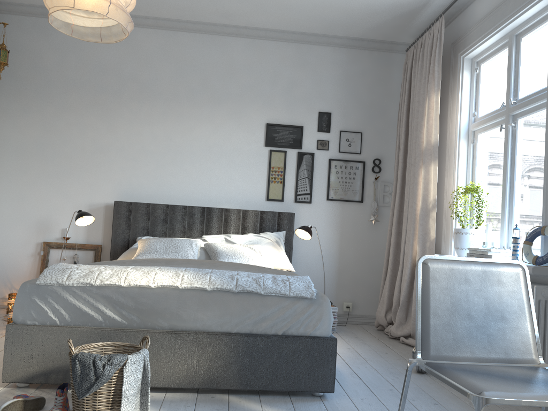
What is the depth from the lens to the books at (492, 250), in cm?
311.4
